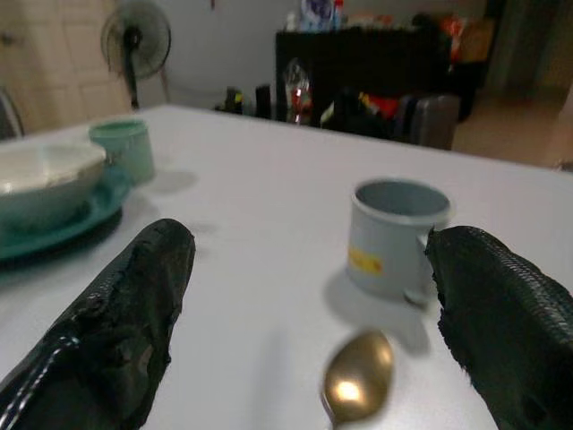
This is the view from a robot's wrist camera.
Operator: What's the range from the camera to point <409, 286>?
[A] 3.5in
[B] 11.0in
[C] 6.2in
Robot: [B]
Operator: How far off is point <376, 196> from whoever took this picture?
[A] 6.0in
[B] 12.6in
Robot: [B]
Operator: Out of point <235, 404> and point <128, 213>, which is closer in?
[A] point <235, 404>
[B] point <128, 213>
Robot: [A]
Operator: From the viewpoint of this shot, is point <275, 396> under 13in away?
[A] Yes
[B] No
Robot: [A]
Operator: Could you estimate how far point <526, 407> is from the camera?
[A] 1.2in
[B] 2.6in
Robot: [B]
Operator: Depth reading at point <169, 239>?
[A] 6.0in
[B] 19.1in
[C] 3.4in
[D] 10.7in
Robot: [C]
